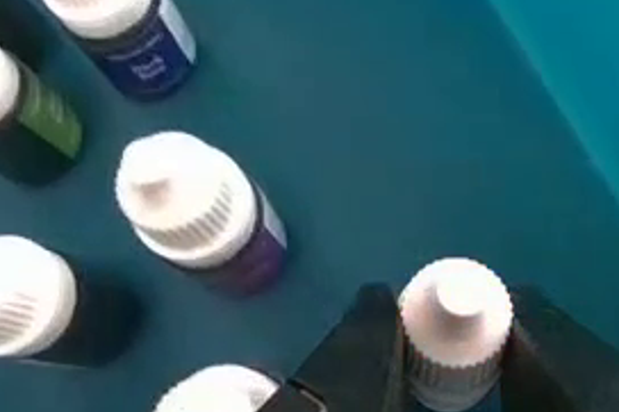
1. If a laser pointer held at the white cap at pixel column 454, row 297 put its dot on the white-capped small bottle at pixel column 196, row 208, in which direction across the image was it shining, left or right?
left
2. If the white-capped small bottle at pixel column 196, row 208's image x-coordinate (increasing rightward) were mistakenly reported using the white cap at pixel column 454, row 297's, would the value be too large or too small?
too large
